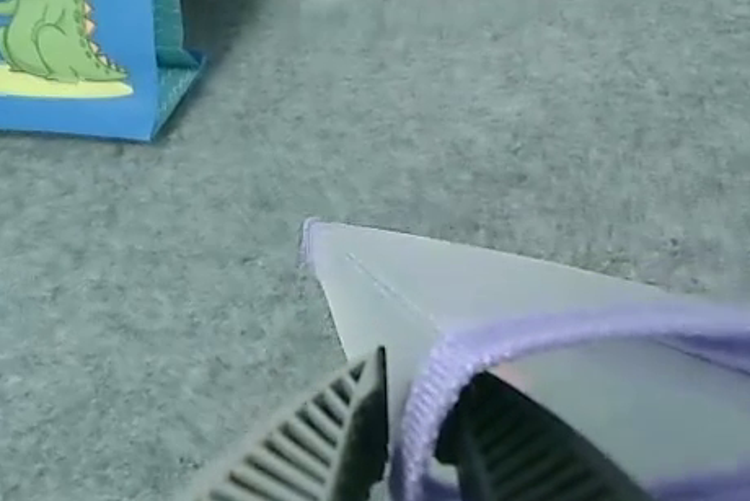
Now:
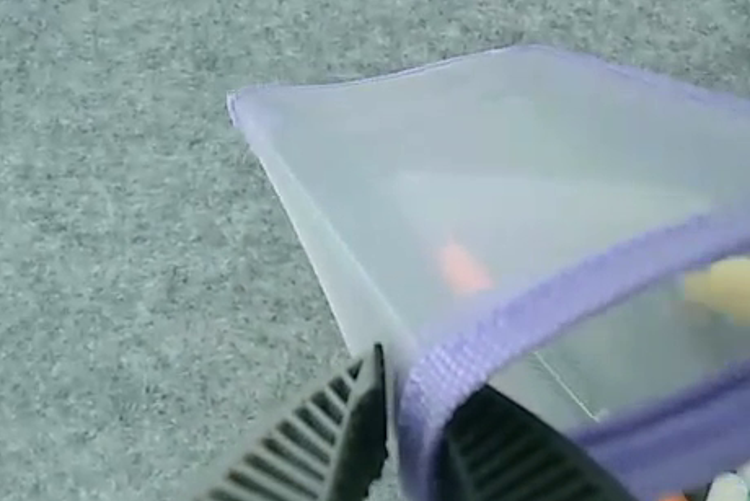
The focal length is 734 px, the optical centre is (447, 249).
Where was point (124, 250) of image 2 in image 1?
[175, 343]
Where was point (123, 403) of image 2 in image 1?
[156, 473]
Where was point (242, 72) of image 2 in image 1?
[288, 208]
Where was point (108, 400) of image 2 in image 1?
[143, 470]
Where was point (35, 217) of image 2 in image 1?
[101, 318]
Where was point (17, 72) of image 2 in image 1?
[106, 213]
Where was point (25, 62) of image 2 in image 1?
[114, 206]
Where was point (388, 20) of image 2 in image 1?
[412, 169]
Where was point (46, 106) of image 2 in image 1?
[125, 236]
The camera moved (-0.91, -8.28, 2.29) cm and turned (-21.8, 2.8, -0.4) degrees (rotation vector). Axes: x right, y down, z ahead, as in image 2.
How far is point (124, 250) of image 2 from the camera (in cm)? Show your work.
Same point in image 1: (175, 343)
Lens distortion: small
Corrected for the turn = (175, 343) rotated by (21.8, -2.8, 0.4) degrees = (126, 56)
Parallax in y = 56 − 250 = -194 px
Pixels from centre = 56 − 249 = -193 px
Depth = (focal length × move down − pixels from centre × move ahead) ÷ parallax = (734 × (-8.28) − (-193) × 2.29) ÷ (-194) = (-6077.52 − (-441.97)) ÷ (-194) = -5635.55 ÷ (-194) = 29.0 cm
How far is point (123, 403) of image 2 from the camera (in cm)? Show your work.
Same point in image 1: (156, 473)
Lens distortion: small
Corrected for the turn = (156, 473) rotated by (21.8, -2.8, 0.4) degrees = (126, 186)
Parallax in y = 186 − 403 = -217 px
Pixels from centre = 186 − 249 = -63 px
Depth = (focal length × move down − pixels from centre × move ahead) ÷ parallax = (734 × (-8.28) − (-63) × 2.29) ÷ (-217) = (-6077.52 − (-144.27)) ÷ (-217) = -5933.25 ÷ (-217) = 27.3 cm
